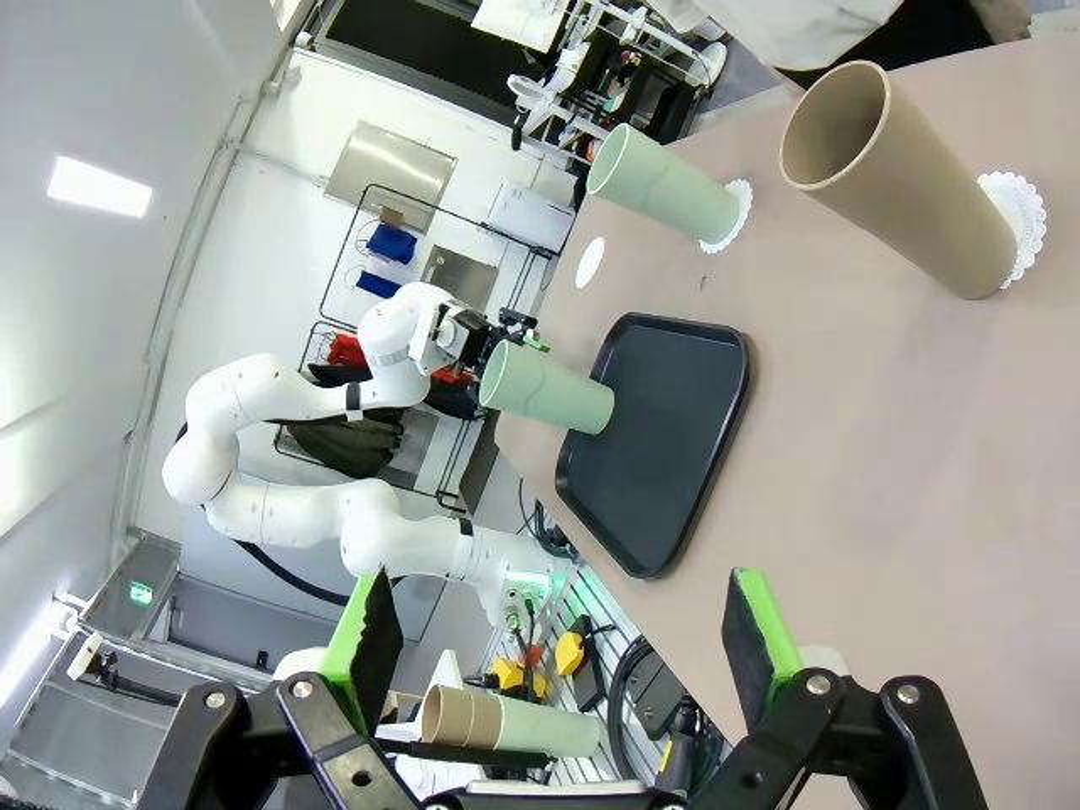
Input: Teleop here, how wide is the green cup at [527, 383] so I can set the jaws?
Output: 7.7 cm.
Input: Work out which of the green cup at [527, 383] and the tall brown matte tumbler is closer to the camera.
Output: The tall brown matte tumbler.
